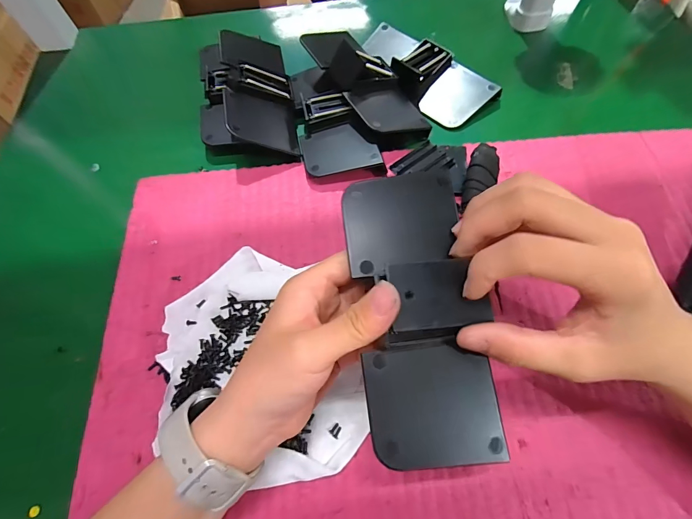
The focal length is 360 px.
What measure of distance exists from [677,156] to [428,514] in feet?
1.269

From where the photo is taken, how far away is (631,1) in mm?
454

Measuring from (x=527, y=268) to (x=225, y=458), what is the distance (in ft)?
0.580

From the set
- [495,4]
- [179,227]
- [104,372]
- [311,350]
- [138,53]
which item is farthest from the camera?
[138,53]

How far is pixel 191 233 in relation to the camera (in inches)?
12.71

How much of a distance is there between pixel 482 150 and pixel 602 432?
233 mm

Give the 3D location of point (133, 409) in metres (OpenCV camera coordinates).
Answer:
(-0.155, 0.109, 0.263)

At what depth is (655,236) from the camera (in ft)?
1.017

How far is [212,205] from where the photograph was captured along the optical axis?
1.100 ft

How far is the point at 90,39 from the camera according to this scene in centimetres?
46.3

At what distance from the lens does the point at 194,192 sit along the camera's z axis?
1.120 ft

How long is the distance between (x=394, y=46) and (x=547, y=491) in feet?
1.451

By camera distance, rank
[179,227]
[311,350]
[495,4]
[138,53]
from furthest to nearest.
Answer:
[138,53] → [495,4] → [179,227] → [311,350]

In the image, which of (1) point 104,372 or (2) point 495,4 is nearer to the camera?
(1) point 104,372

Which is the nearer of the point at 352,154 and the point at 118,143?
the point at 352,154

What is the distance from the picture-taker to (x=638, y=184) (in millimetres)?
331

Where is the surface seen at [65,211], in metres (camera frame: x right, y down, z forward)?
(-0.358, -0.061, 0.459)

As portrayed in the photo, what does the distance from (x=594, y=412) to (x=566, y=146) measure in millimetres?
243

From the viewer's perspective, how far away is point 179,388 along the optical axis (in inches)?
10.28

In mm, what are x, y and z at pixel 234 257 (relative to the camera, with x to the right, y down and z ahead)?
(-95, -2, 307)

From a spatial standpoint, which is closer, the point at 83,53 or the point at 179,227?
the point at 179,227

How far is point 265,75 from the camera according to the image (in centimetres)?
36.8

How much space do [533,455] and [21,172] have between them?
0.567 metres
